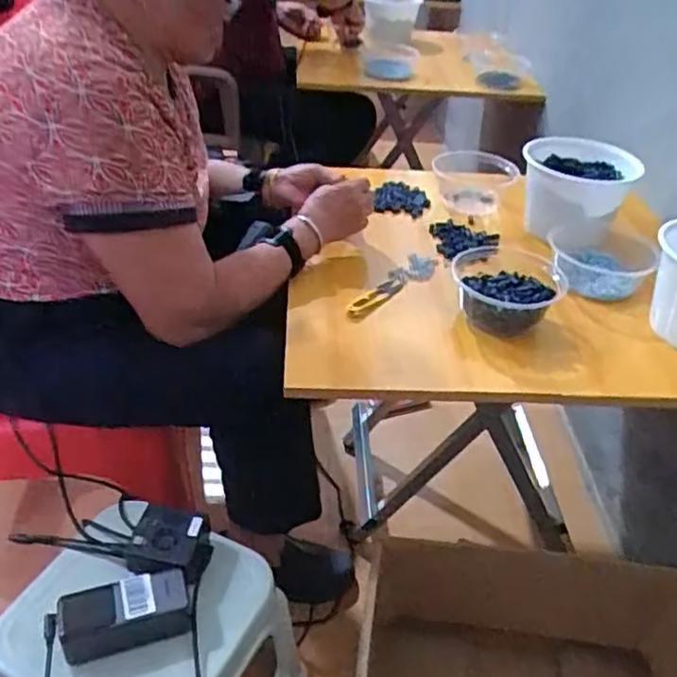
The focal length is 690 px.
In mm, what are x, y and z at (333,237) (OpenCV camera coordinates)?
(-8, -149, 1017)

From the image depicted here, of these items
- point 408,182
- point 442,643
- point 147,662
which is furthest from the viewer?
point 408,182

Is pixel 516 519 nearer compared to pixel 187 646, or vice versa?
pixel 187 646

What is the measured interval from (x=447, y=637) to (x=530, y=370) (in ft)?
1.521

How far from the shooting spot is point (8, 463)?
1007mm

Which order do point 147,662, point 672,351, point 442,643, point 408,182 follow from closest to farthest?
point 147,662
point 672,351
point 442,643
point 408,182

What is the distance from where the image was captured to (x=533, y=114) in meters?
2.622

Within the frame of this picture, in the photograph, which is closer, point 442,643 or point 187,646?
point 187,646

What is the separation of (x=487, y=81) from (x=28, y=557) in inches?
52.69

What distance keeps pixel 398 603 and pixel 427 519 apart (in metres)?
0.240

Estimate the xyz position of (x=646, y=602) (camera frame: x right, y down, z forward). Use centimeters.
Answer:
(41.1, 35.3, 91.5)

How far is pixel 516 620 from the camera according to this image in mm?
985

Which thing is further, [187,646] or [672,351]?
[672,351]

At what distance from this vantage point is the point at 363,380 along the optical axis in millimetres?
792

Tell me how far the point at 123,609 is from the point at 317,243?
541mm

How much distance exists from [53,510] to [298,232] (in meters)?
0.613

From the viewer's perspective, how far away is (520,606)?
38.58 inches

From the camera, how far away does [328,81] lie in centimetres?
182.5

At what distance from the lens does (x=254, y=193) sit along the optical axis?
3.795ft

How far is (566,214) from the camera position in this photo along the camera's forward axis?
3.190 ft

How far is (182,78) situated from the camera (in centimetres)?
119.0

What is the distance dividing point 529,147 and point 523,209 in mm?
95

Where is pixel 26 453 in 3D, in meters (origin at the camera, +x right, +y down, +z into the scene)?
(-0.447, 0.165, 0.984)
